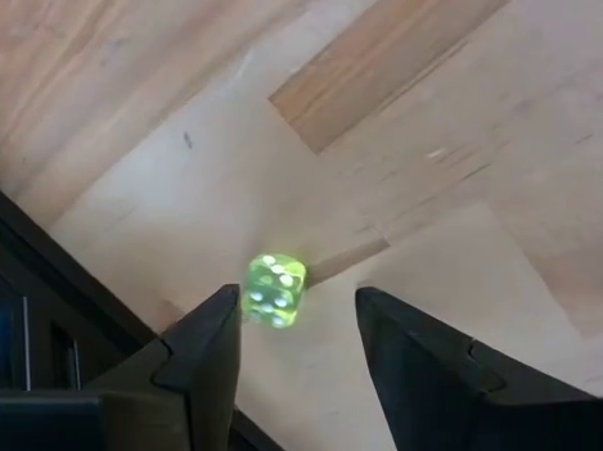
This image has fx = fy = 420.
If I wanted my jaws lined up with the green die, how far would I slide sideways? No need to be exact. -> 7 mm to the left
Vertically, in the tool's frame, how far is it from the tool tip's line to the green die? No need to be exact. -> 6 mm up
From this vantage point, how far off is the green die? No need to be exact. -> 105 mm
